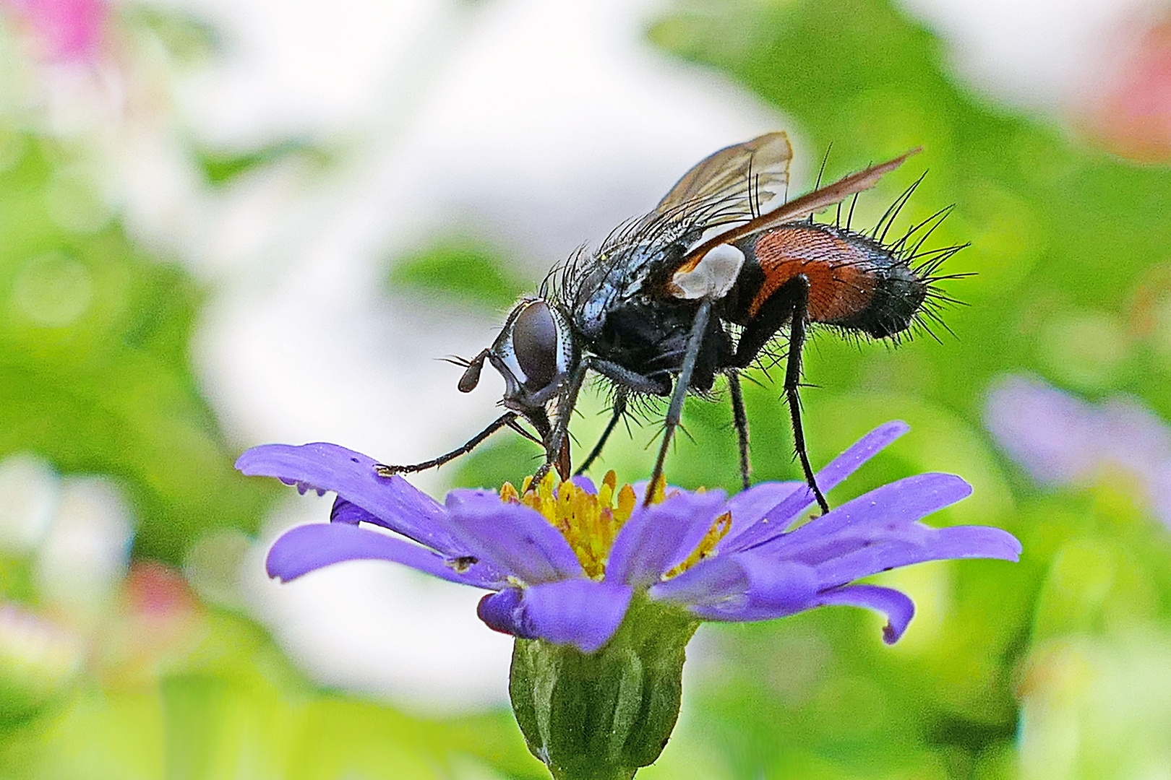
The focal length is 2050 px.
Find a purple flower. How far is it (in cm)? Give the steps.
Position in the image: (628, 539)
Opposite edges: (288, 534), (1014, 557)
Size in pixels = sqrt((1014 - 288)**2 + (557 - 534)**2) = 726 px
Actual size ~ 1.6 cm
Distance = focal length * actual size / size in pixels = 2050 * 1.6 / 726 = 4.5 cm
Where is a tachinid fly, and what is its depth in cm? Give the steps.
Position in the image: (702, 300)
Opposite edges: (379, 469), (946, 211)
Size in pixels = sqrt((946 - 379)**2 + (469 - 211)**2) = 623 px
Actual size ~ 1.6 cm
Distance = focal length * actual size / size in pixels = 2050 * 1.6 / 623 = 5.3 cm
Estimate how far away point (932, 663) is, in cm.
7.2
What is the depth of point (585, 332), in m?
0.054
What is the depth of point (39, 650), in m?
0.071
